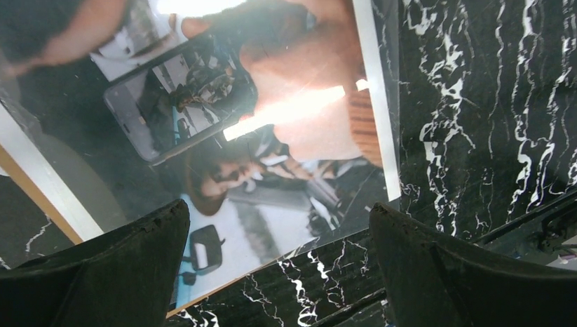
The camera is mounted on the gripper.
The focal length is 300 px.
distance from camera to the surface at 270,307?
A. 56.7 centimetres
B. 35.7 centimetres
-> B
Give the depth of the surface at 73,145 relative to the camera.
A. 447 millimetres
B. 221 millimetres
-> B
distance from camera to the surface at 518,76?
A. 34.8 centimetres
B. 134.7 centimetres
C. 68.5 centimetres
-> A
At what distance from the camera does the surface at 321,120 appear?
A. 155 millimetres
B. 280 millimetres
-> B
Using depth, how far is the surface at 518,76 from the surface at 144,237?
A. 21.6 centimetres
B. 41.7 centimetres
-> B
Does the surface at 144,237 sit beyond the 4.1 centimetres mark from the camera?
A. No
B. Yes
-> B
